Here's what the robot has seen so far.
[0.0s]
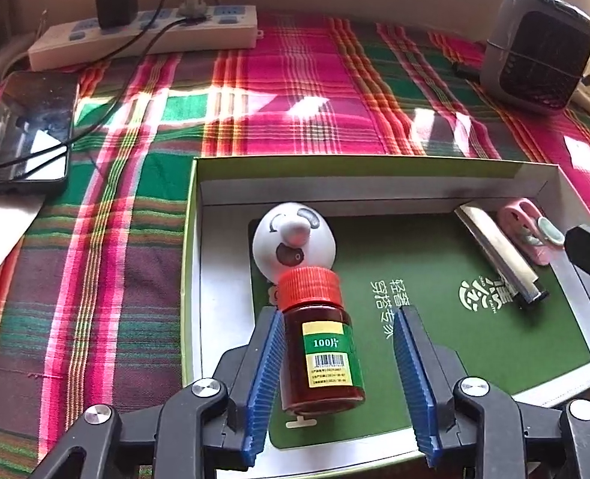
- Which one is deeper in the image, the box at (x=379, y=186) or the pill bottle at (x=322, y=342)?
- The box.
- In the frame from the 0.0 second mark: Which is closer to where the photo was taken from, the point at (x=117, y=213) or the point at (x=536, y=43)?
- The point at (x=117, y=213).
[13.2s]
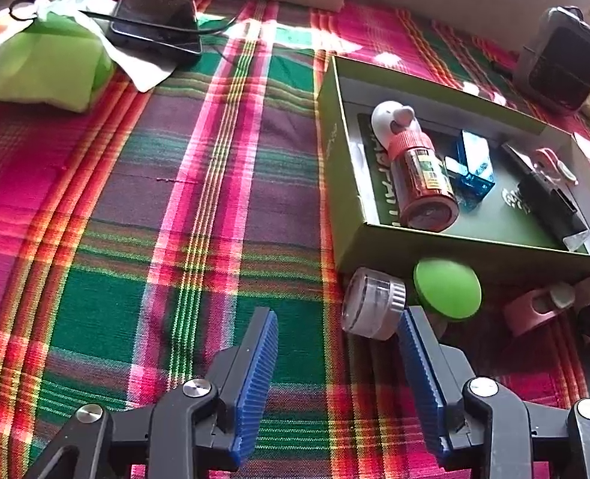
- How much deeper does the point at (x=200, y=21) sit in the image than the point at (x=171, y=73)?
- About 6.0 cm.
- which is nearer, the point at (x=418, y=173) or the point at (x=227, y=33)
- The point at (x=418, y=173).
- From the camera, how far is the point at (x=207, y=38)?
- About 27.5 cm.
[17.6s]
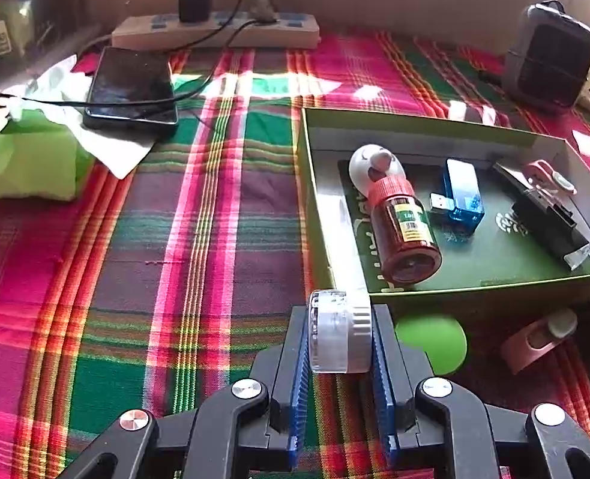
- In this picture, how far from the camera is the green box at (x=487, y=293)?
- About 15.2 cm.
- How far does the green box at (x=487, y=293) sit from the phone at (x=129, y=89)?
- About 29.5 cm.
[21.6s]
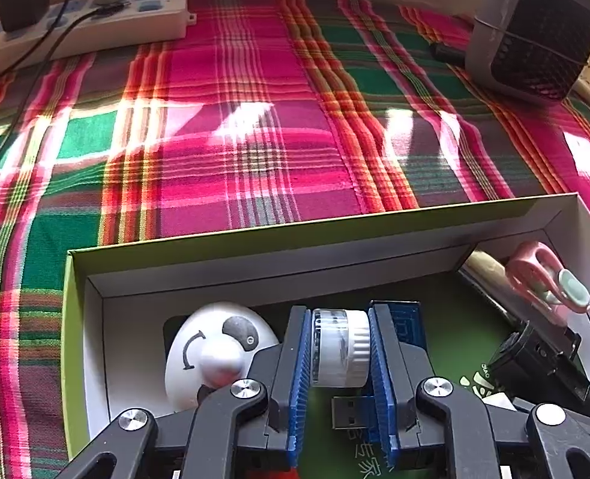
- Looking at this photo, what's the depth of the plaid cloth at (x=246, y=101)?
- About 21.6 cm.
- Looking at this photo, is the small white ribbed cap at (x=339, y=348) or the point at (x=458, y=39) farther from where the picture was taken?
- The point at (x=458, y=39).
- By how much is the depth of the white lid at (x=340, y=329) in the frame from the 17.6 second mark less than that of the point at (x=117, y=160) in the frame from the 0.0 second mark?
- 11.5 cm.
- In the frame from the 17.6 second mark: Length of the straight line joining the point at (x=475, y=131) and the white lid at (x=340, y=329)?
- About 22.2 cm.
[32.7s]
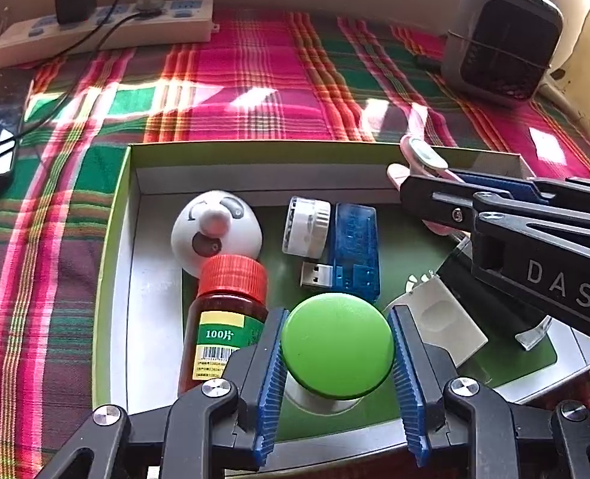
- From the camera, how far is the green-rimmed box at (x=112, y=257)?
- About 13.6 cm.
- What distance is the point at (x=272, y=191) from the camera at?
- About 20.0 cm.
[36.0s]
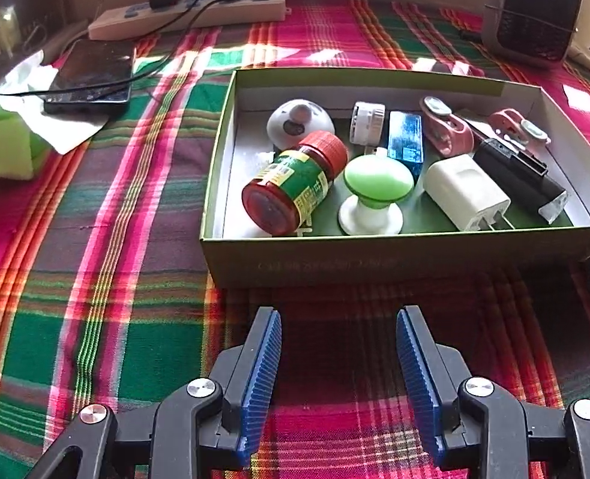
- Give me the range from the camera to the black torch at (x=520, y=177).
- About 18.8 cm.
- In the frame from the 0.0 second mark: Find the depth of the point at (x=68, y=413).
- About 13.0 cm.
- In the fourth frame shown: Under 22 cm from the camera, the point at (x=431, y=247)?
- Yes.
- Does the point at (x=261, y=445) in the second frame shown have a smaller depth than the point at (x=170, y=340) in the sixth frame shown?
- Yes.
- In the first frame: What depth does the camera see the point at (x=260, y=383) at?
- About 8.6 cm.
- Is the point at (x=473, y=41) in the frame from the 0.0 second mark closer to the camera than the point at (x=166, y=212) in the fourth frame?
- No.
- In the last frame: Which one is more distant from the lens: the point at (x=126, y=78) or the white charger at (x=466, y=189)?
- The point at (x=126, y=78).
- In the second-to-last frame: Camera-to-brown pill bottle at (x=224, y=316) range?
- About 12.5 cm.
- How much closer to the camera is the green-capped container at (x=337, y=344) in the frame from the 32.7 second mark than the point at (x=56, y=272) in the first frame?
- 7.1 cm.
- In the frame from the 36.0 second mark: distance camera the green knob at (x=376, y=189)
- About 16.0 cm.
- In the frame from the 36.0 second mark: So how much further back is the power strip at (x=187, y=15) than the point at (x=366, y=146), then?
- About 14.8 cm.
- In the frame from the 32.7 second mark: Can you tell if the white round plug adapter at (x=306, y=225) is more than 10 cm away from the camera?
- Yes.
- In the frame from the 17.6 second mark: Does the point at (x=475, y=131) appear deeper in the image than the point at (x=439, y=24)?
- No.
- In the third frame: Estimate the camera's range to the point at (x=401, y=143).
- About 25.8 cm.
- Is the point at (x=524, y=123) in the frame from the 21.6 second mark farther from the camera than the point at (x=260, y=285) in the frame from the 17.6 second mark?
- Yes.
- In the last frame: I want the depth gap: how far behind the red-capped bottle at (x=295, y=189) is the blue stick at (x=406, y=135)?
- About 4.8 cm.
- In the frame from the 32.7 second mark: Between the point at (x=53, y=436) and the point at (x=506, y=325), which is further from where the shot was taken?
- The point at (x=506, y=325).
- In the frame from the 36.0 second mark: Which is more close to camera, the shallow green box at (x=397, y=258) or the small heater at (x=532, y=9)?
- The shallow green box.
